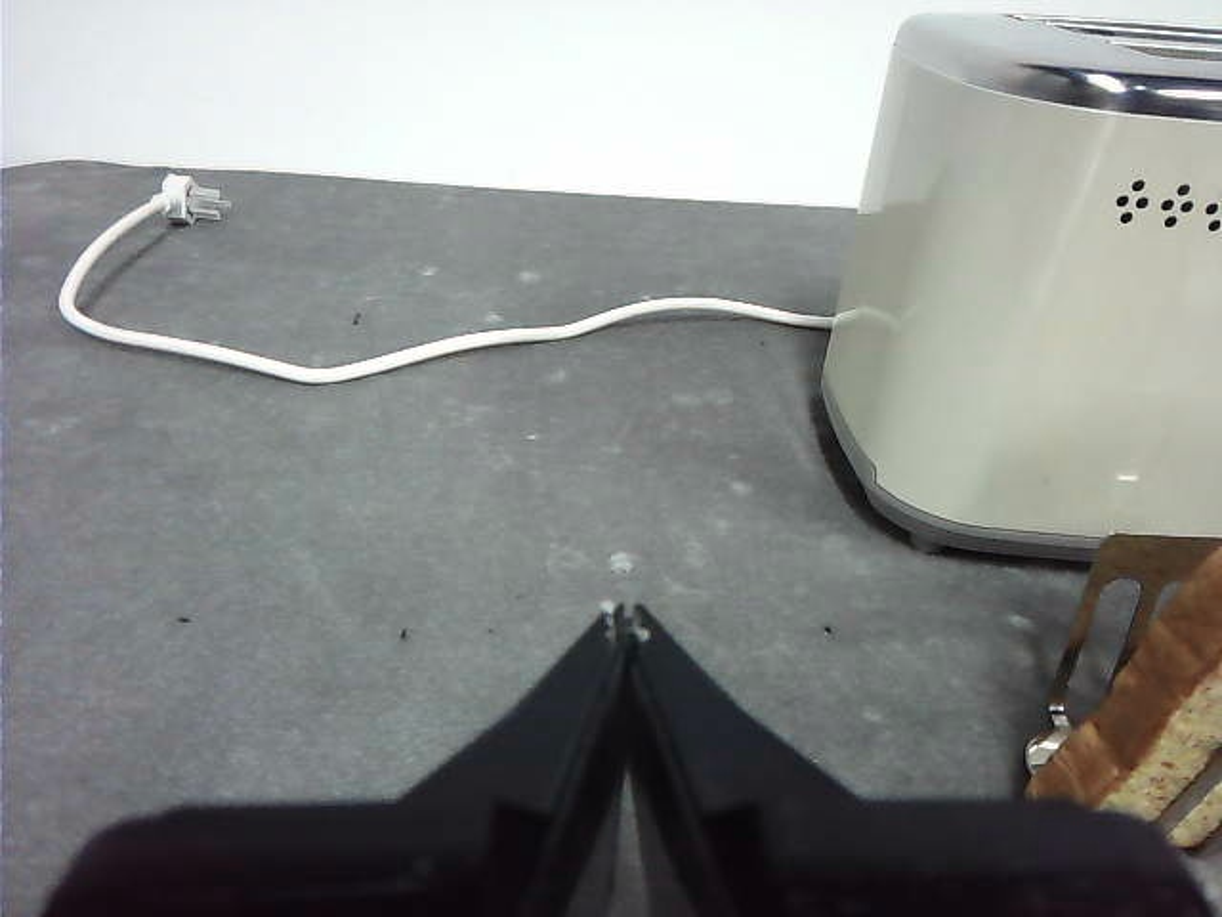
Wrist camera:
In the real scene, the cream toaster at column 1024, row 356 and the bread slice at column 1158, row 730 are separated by 12.9 centimetres, point to point.
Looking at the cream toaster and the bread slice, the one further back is the cream toaster.
